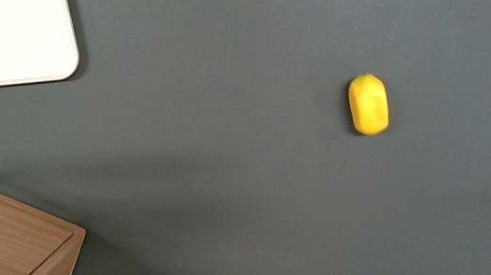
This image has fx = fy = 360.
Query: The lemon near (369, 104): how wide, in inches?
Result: ~1.9 in
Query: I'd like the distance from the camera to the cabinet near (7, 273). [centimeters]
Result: ~43.2 cm
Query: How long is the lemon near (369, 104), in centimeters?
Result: ~8.2 cm
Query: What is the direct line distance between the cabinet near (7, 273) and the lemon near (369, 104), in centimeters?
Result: ~49.7 cm
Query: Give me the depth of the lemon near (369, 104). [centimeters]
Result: ~46.7 cm
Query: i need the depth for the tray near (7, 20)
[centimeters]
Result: ~48.3 cm
